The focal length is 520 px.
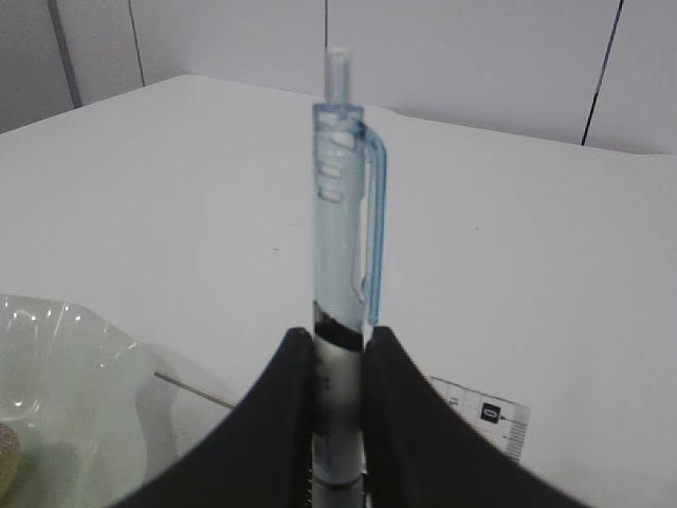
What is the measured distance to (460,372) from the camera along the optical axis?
34.5 centimetres

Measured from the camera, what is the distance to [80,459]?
279 millimetres

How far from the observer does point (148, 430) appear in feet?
1.001

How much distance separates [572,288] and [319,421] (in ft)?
1.201

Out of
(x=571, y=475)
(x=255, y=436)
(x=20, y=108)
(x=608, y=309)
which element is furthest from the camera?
(x=20, y=108)

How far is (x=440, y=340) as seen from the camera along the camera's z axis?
0.370 metres

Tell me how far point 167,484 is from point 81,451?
0.262m

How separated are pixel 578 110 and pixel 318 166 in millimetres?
687

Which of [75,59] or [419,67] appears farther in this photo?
[75,59]

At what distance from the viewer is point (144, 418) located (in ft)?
1.023

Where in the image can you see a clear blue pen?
[341,212]

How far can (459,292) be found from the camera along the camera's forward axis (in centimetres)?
41.8

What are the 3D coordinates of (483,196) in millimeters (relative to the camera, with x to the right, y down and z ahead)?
(156, -41, 564)

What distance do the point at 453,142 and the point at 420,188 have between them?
0.497 feet

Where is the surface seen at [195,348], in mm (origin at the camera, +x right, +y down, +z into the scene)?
(-101, 80, 362)

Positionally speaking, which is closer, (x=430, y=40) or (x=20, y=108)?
(x=430, y=40)

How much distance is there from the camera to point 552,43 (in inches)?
26.53

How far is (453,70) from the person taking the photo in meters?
0.749
